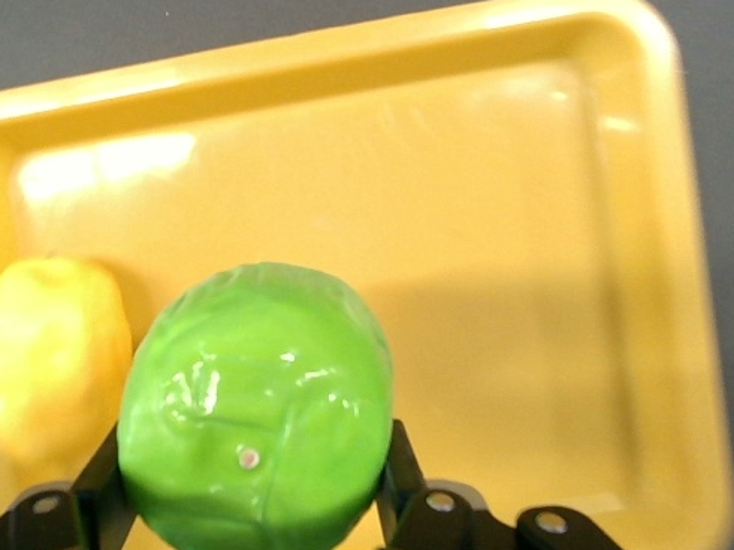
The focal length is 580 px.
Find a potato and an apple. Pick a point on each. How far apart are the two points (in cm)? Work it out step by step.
Potato: pixel (48, 354), depth: about 23.2 cm
Apple: pixel (253, 414), depth: about 11.7 cm
Gap in the image plane: about 8.9 cm
Depth gap = 23.2 - 11.7 = 11.5 cm
Total distance = sqrt(gap in the image plane^2 + depth gap^2) = sqrt(8.9^2 + 11.5^2) = 14.5 cm
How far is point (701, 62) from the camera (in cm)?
26.7
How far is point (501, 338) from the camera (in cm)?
27.7
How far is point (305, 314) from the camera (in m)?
0.13
